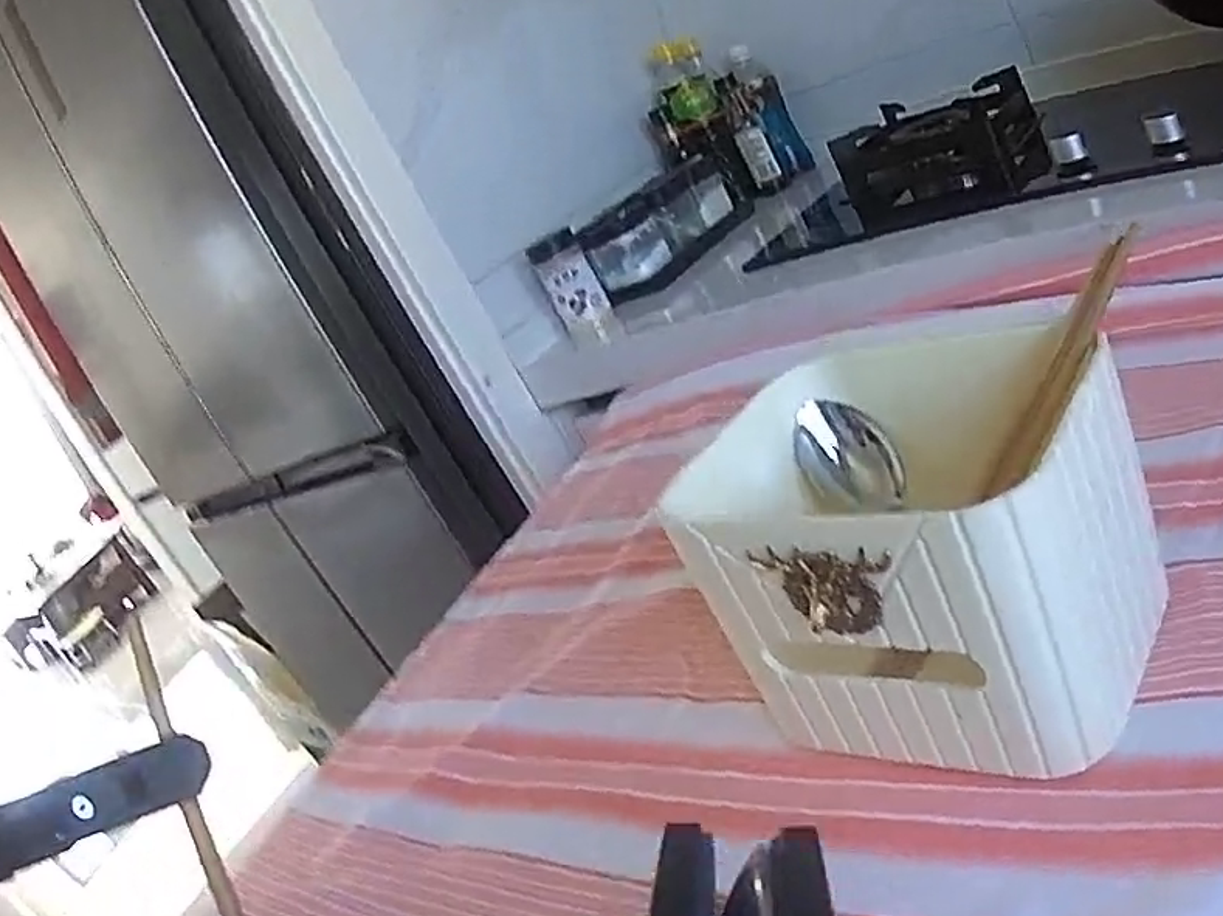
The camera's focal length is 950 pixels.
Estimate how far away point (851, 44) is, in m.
1.112
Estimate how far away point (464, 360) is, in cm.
91.9
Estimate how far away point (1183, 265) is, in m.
0.562
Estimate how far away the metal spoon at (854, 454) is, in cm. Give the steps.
Physical span ≈ 4.7 cm
Opposite edges: (794, 454), (898, 454)
Apparent span = 898 − 794 = 104 px
Distance from the camera = focal length × physical span ÷ apparent span = 950 × 4.7 ÷ 104 = 42.9 cm
